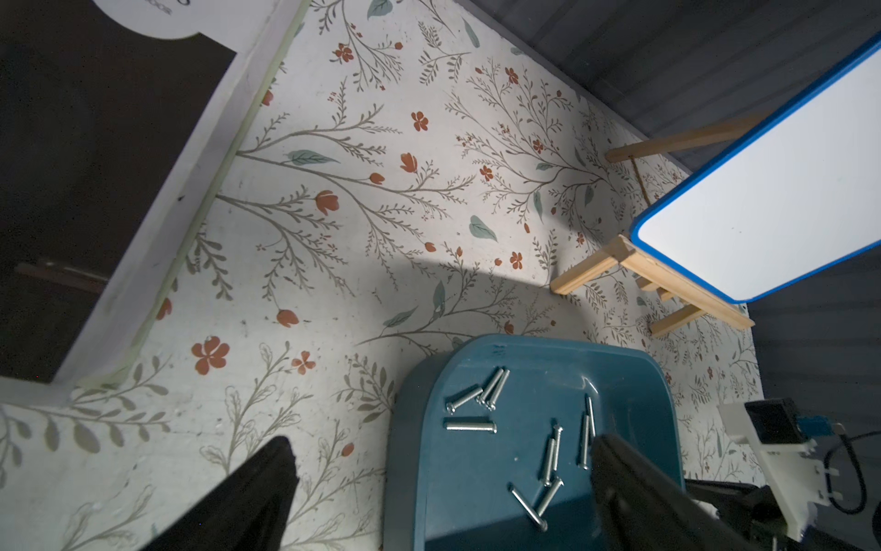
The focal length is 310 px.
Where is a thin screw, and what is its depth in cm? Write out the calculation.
Position in the image: (558, 480)
Edges: (537, 513), (560, 479)
Size in the image = sqrt((560 - 537)^2 + (513 - 479)^2) = 41 px
True size: about 3.1 cm
Depth = focal length * true size / size in the image = 310 * 3.1 / 41 = 23.4 cm
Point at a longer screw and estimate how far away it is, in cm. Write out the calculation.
Position in the image: (500, 372)
Edges: (480, 403), (501, 367)
Size in the image = sqrt((501 - 480)^2 + (403 - 367)^2) = 42 px
True size: about 3.0 cm
Depth = focal length * true size / size in the image = 310 * 3.0 / 42 = 22.1 cm
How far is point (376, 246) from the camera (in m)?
0.213
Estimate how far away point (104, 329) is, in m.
0.108
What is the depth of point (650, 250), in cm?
24.8
